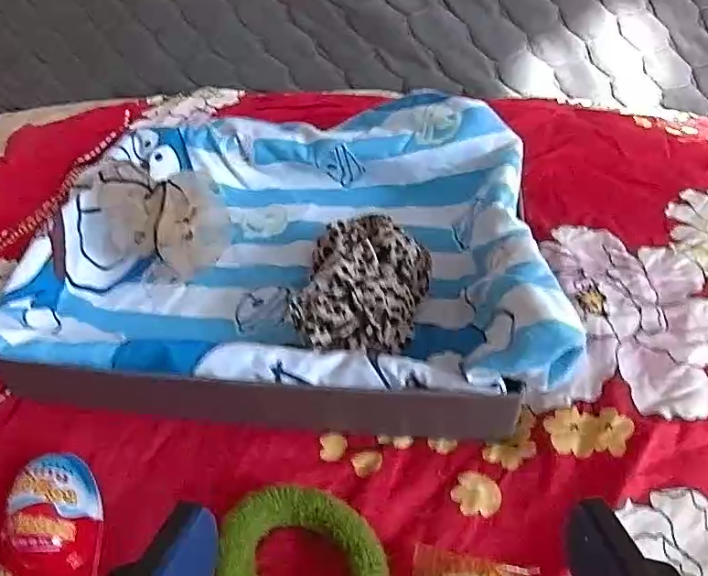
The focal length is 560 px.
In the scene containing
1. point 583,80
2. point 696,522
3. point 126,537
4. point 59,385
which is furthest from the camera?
point 583,80

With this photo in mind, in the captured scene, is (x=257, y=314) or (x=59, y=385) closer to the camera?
(x=59, y=385)

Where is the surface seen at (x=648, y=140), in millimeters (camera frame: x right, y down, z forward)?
(253, -136, 431)

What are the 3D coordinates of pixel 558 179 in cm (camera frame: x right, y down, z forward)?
(15.6, -8.7, 40.8)

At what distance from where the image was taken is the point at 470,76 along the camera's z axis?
59.3 centimetres

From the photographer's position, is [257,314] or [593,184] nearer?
[257,314]

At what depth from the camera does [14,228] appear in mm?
414

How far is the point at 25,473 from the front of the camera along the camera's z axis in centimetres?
22.3

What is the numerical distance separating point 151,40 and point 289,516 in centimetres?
60.6

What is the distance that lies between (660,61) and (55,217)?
2.034 ft

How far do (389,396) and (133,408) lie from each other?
0.476 feet

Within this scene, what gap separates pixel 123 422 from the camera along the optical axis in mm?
286

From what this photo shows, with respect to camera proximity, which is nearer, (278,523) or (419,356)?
(278,523)

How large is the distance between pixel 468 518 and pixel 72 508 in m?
0.179

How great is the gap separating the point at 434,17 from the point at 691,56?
0.301m

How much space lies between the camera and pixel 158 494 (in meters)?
0.250

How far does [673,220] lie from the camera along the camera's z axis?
0.352 meters

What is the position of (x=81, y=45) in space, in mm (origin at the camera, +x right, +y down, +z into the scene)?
(-353, -323, 620)

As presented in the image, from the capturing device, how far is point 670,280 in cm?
31.4

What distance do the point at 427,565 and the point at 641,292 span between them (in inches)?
8.42

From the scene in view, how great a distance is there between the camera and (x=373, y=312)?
282 mm

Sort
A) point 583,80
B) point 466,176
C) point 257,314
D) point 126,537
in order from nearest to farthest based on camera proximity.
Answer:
point 126,537 < point 257,314 < point 466,176 < point 583,80

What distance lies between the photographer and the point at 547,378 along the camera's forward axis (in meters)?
0.229
